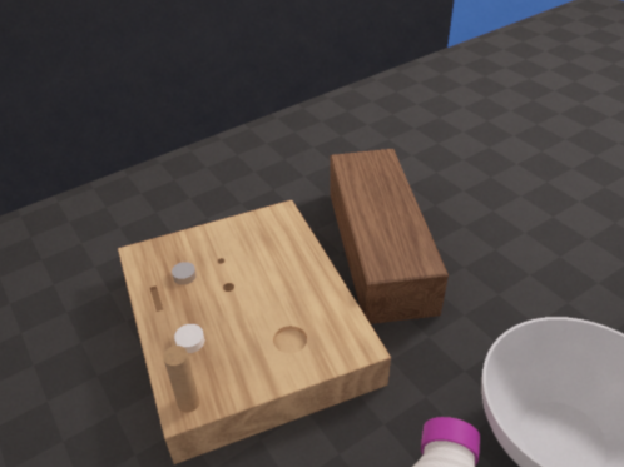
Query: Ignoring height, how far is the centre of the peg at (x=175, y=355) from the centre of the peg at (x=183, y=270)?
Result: 10.4 cm
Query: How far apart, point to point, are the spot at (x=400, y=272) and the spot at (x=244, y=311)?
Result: 10.8 cm
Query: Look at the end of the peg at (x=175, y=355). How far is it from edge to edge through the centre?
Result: 1.3 cm
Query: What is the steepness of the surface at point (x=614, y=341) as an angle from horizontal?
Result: 83°
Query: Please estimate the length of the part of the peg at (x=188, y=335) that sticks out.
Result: 0.7 cm
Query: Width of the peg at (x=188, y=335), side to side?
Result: 1.8 cm
